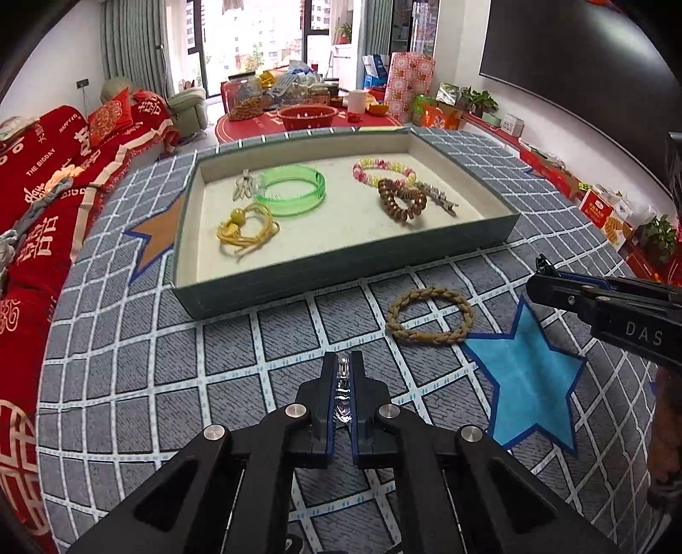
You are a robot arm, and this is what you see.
(1) Does the camera see point 151,137 from a shorter distance than point 277,202?
Solution: no
(2) is point 353,348 further away than 300mm from cam
Solution: no
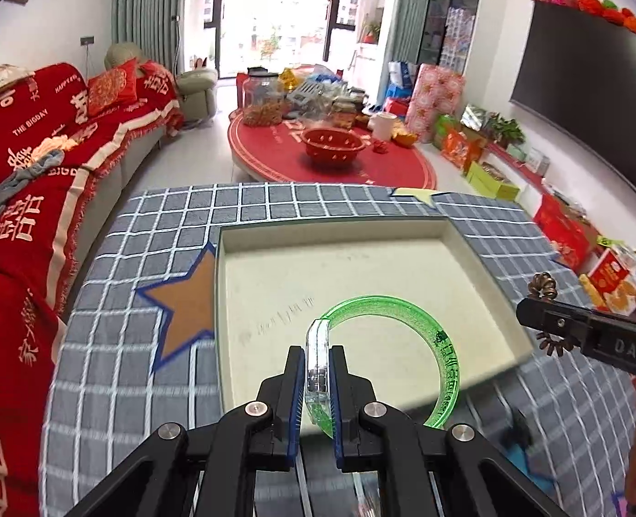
(3) Does the camera see point 258,163 from a shorter distance than point 480,402?
Solution: no
(4) is point 391,103 further away than 3000mm from cam
Solution: no
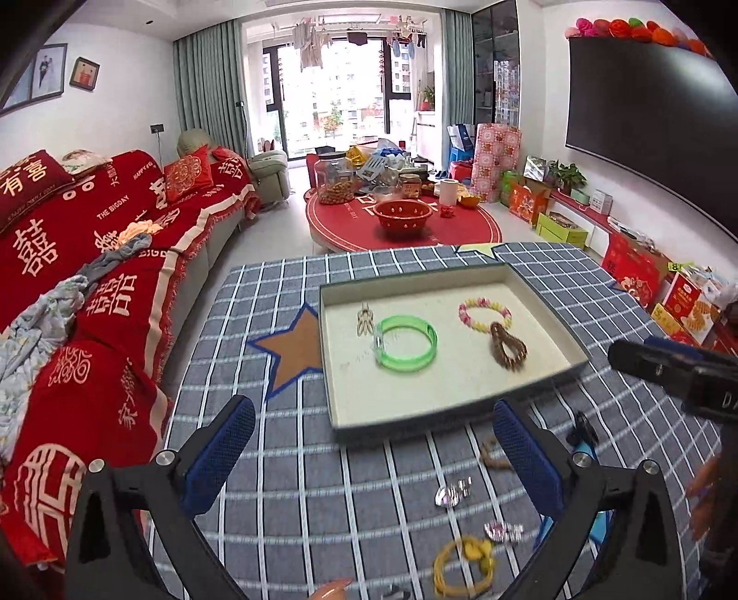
(5) Does the camera see point 352,515 from a shorter distance than point 520,214?
Solution: yes
(6) is point 263,282 further away than 300mm from cam
Solution: yes
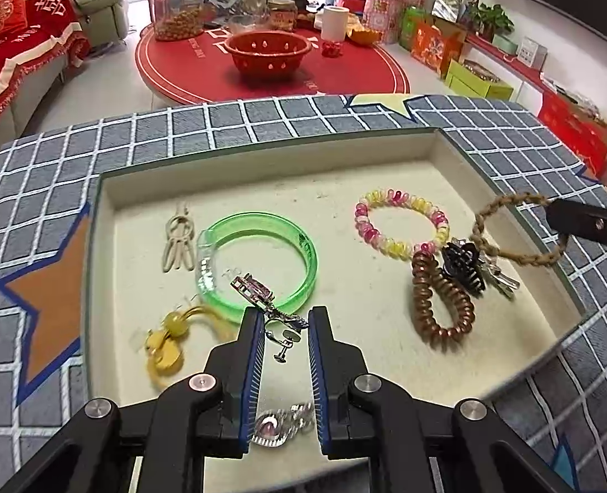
(7) Does the camera see point 476,1 from a shorter distance than point 267,81?
Solution: no
(8) is point 108,68 further away than 3000mm from cam
Solution: no
